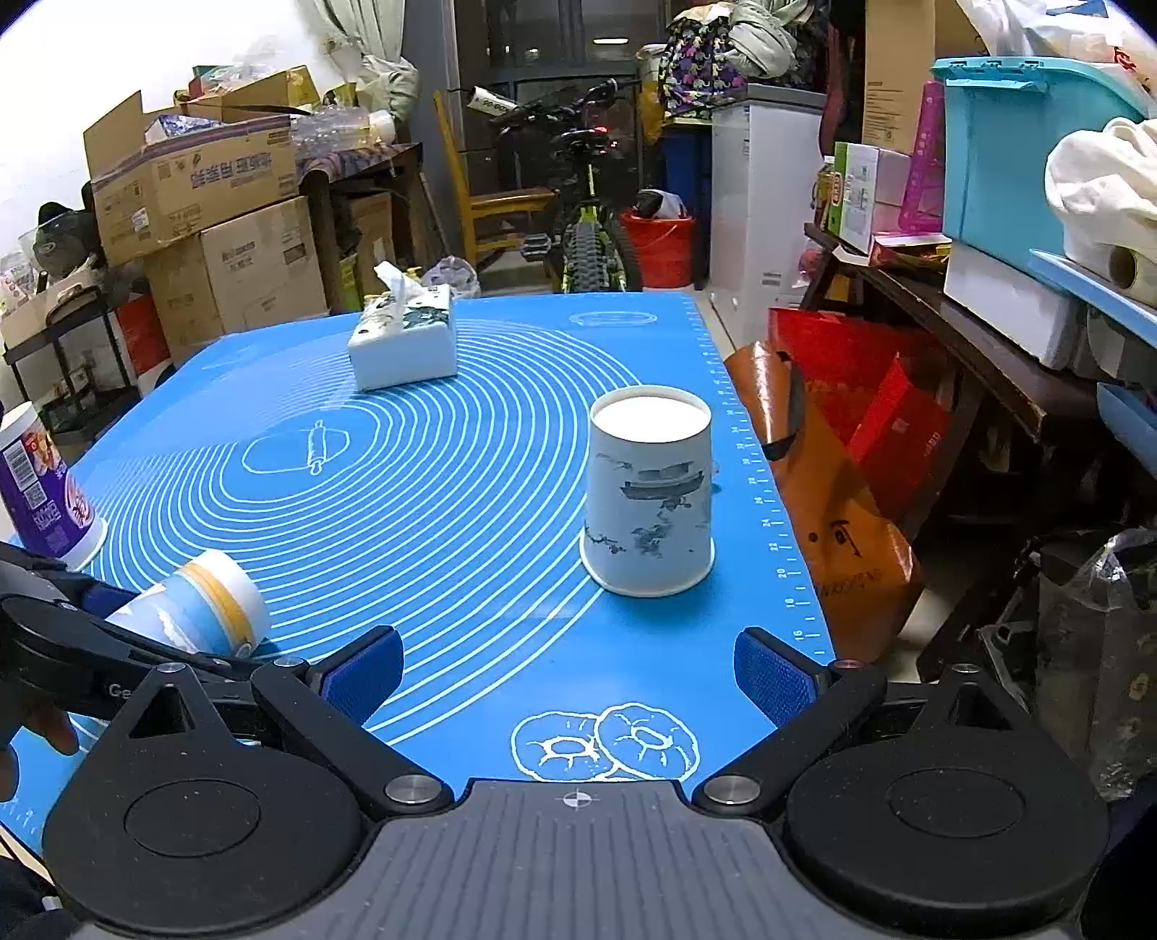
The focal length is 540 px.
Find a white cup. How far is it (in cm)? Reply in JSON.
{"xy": [644, 540], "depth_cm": 23.3}
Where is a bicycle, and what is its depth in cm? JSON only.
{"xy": [576, 236], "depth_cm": 84.1}
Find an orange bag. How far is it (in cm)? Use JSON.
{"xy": [865, 573], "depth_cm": 60.3}
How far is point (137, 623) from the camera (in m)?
0.164
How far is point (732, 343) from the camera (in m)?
1.623
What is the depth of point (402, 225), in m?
1.755
